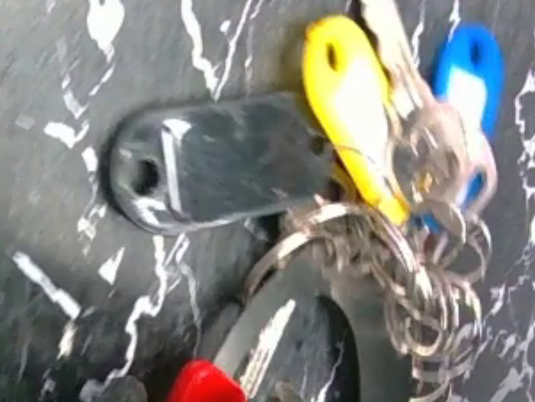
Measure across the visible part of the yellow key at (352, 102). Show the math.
Real size ≈ 4.5 cm
Opposite edges: (324, 18), (391, 219)
Apparent size = √((391 - 324)² + (219 - 18)²) = 212 px
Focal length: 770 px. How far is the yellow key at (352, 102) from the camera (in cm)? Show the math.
Depth = focal length · real size / apparent size = 770 · 4.5 / 212 = 16.3 cm
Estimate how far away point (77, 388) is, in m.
0.142
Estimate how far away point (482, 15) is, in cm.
18.1
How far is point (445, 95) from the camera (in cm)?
17.4
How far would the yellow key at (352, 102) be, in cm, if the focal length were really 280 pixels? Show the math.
Depth = focal length · real size / apparent size = 280 · 4.5 / 212 = 5.9 cm
